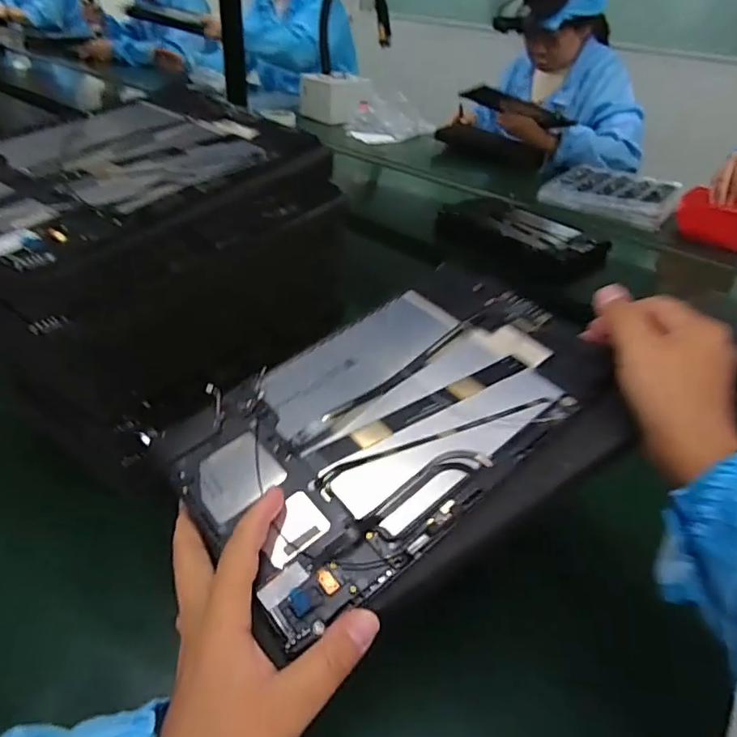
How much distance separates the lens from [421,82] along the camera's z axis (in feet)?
5.00

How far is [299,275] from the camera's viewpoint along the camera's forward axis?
0.49m

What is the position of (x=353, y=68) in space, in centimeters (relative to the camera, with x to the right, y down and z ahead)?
(-5.2, -104.4, 187.2)

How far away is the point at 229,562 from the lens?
23.9 centimetres

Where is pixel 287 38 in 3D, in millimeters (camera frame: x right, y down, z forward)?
(-241, -988, 1610)

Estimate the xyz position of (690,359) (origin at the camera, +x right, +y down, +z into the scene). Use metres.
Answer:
(0.166, -0.004, 0.278)

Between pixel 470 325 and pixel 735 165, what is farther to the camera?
pixel 735 165

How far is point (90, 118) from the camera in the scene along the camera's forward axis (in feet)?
1.28

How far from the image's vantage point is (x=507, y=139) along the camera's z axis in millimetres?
1269

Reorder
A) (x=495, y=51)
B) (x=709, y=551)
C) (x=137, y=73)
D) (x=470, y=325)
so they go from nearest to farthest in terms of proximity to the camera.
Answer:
(x=709, y=551) → (x=470, y=325) → (x=495, y=51) → (x=137, y=73)

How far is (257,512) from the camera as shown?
257 mm

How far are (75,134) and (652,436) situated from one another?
0.41 meters

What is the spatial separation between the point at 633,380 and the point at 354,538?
6.46 inches

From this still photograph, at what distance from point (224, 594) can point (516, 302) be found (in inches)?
9.73

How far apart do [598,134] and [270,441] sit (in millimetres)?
1198

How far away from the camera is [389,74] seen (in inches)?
60.86

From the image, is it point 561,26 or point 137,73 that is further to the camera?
point 137,73

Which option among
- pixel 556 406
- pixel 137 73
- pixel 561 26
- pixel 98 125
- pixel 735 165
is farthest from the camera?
pixel 137 73

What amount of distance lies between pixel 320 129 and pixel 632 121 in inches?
28.56

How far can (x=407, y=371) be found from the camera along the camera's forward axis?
12.91 inches

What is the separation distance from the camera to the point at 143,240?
30.0cm

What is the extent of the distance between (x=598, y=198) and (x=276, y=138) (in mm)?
791

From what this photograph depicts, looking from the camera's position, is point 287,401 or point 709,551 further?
point 287,401
